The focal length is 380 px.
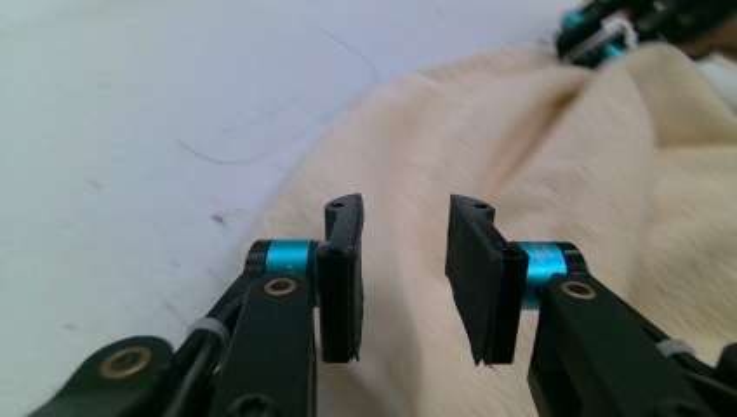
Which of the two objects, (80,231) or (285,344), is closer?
(285,344)

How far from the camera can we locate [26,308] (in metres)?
0.132

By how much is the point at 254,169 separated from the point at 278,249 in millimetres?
116

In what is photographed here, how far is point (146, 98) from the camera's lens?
0.206m

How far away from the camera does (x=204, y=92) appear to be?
0.218 m

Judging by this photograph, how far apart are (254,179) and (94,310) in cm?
8.4

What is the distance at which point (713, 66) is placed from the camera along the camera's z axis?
1.279 ft

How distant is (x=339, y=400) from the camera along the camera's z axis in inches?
5.29

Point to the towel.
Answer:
[557,174]

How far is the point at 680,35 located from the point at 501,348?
0.317m

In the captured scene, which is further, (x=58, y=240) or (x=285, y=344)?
(x=58, y=240)

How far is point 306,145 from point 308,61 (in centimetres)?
8.2

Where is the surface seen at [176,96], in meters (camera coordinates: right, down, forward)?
(-0.108, -0.063, 0.212)

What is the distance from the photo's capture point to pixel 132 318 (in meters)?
0.138

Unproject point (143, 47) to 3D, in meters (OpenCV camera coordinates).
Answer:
(-0.140, -0.100, 0.232)

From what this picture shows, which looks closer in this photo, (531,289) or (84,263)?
(531,289)

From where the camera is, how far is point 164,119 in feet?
0.655

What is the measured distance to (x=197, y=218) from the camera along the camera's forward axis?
0.550 feet
